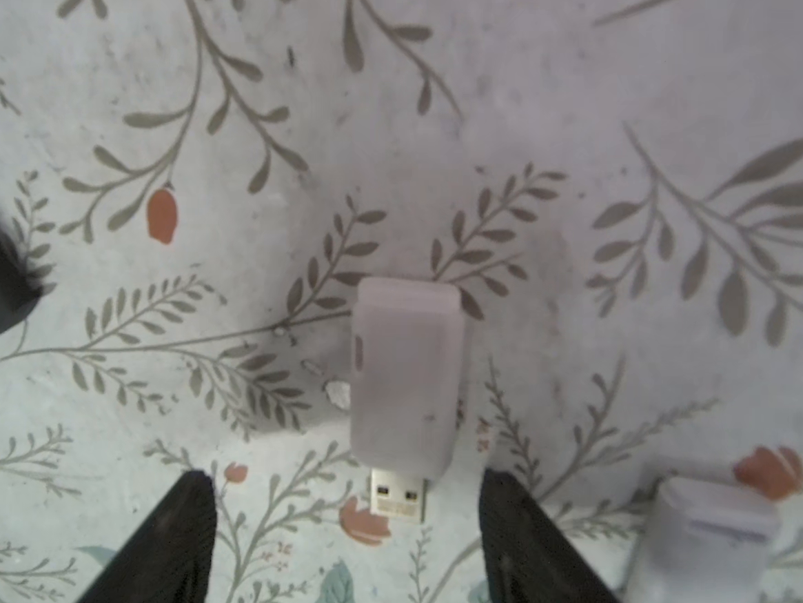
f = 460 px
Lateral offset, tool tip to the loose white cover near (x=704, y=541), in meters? right 0.065 m
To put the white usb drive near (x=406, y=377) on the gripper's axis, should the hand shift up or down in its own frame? up
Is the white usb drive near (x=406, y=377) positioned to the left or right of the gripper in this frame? right
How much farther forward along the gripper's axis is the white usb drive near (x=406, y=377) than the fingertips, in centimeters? approximately 0.5 cm
